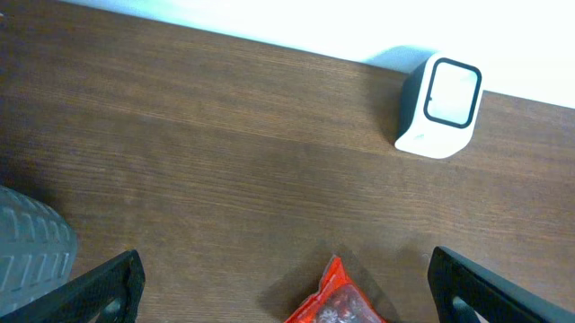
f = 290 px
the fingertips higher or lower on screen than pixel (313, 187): lower
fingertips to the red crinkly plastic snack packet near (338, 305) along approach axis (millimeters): 153
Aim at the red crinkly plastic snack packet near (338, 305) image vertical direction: down
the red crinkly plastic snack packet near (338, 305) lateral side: right
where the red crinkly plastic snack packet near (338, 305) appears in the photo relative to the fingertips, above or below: below
